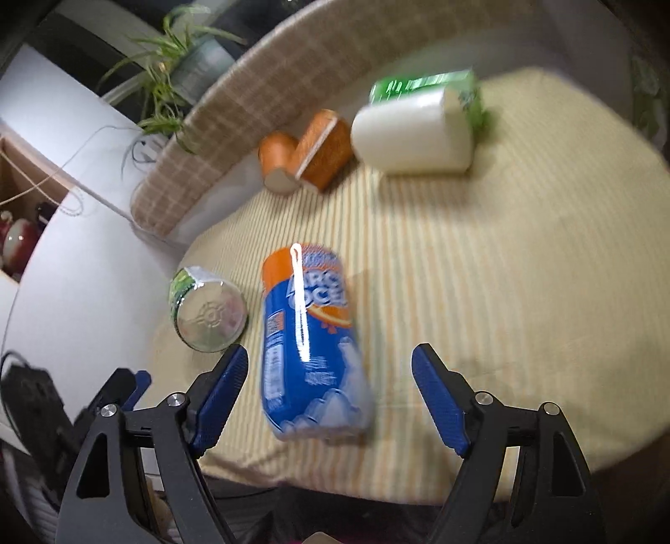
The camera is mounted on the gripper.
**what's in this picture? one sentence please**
a gripper with two black and blue fingers is reaching toward a blue bottle with an orange top on a striped cloth, with a few other items lying around.

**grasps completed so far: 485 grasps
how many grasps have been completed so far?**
485 grasps

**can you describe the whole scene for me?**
a table or similar surface is covered with a striped cream cloth and holds a blue and orange bottle, a clear round container, a couple of orange-brown objects, a white cylinder and something green. a plaid padded edge curves behind it, with a leafy potted plant at the upper left. two black gripper fingers with blue pads come in from the bottom.

**Which is further off, the point at <423, 84> or point <186, 114>?**
point <186, 114>

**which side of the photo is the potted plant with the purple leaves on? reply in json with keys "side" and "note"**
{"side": "left", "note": "the plant's leaves are green, not purple"}

